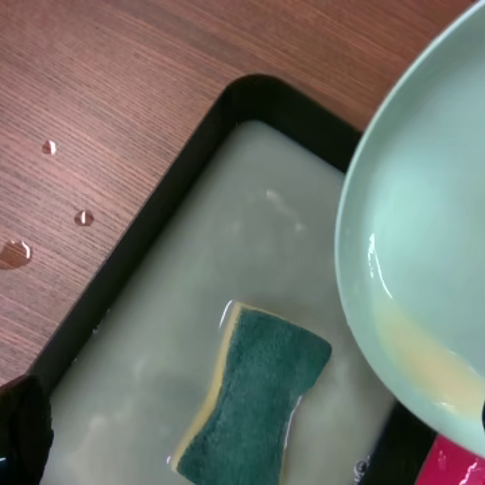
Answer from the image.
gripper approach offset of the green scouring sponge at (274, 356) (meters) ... 0.11
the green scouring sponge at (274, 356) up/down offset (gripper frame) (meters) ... down: 0.08
